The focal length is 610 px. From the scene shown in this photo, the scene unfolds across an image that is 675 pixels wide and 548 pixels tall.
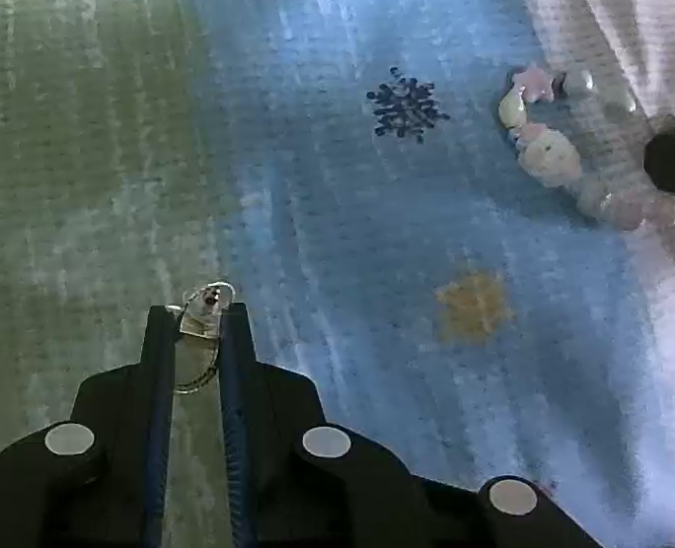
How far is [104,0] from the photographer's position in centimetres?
15.2

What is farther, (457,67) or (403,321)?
(457,67)

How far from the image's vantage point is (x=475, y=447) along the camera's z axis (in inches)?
5.81

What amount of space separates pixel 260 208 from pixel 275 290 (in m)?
0.021

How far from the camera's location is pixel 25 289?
0.128m

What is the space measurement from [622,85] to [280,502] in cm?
17.8

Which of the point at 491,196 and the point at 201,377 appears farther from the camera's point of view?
the point at 491,196

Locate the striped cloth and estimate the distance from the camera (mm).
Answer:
(8, 80), 139 mm

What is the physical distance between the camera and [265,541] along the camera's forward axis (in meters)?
0.071

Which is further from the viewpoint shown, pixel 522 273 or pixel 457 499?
pixel 522 273

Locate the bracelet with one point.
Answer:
[550,141]

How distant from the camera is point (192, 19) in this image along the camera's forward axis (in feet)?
0.516

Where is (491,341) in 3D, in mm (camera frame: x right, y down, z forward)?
(41, 18, 156)

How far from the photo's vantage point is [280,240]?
14.9 centimetres

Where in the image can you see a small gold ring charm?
[202,307]

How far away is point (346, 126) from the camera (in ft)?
0.529

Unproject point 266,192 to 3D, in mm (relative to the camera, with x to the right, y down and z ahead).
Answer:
(-18, -20, 151)

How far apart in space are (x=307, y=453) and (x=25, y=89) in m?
0.123

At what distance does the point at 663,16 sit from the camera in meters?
0.202

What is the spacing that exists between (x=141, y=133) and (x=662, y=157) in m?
0.151
